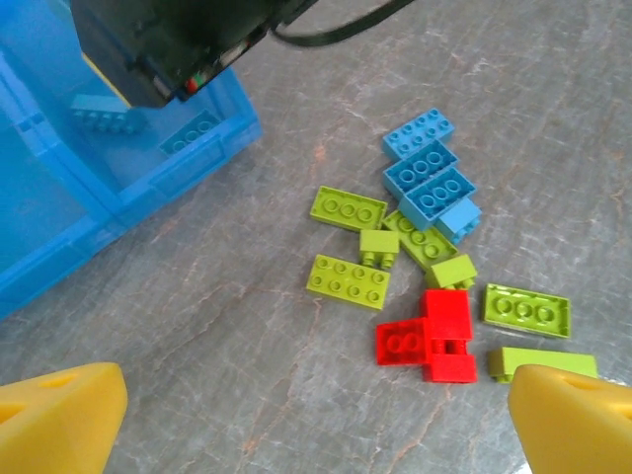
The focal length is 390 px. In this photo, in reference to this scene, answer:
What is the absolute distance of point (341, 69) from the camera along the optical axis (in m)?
0.437

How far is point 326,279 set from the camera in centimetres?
32.4

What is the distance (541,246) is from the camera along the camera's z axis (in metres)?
0.341

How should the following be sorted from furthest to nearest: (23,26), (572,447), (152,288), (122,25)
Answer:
(23,26) → (152,288) → (122,25) → (572,447)

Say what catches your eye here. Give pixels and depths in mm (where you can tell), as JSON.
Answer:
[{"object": "bin", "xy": [149, 168]}, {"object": "loose bricks", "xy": [425, 257], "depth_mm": 337}]

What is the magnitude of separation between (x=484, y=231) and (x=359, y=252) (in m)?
0.121

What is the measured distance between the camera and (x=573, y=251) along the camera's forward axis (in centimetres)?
33.7

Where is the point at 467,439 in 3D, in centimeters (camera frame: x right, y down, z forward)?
(11.7, 15.1, 28.8)

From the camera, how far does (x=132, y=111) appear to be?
401 mm

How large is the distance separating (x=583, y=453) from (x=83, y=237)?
34.5 centimetres

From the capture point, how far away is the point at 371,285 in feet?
1.046

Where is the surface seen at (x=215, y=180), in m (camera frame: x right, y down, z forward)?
(-0.096, -0.058, 0.391)

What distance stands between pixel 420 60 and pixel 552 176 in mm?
189

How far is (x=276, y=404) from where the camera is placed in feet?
1.006

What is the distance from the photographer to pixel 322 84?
43.1cm

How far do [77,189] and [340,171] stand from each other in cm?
22.9

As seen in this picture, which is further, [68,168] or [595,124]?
[595,124]

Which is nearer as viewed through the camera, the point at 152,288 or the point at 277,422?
the point at 277,422
